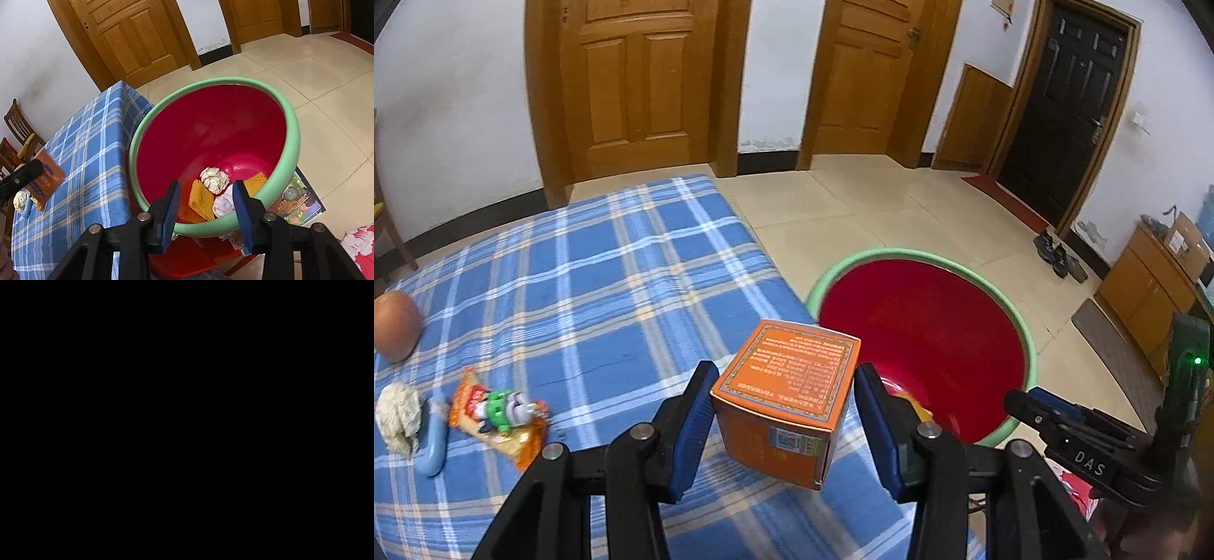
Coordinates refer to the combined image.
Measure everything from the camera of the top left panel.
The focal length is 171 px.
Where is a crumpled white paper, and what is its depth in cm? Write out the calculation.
Location: (215, 179)
Edges: (206, 187), (222, 171)
Size in pixels = √((222 − 206)² + (187 − 171)²) = 23 px
True size ≈ 5.5 cm
Depth = focal length × true size / size in pixels = 171 × 5.5 / 23 = 40.9 cm
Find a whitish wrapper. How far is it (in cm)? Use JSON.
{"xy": [223, 202], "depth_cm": 33.6}
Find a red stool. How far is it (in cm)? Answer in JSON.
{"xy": [182, 261], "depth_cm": 20.6}
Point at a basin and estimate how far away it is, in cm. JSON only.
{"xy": [291, 137], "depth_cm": 15.0}
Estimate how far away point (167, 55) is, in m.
1.56
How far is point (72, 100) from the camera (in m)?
1.28
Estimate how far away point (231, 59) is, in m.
1.49
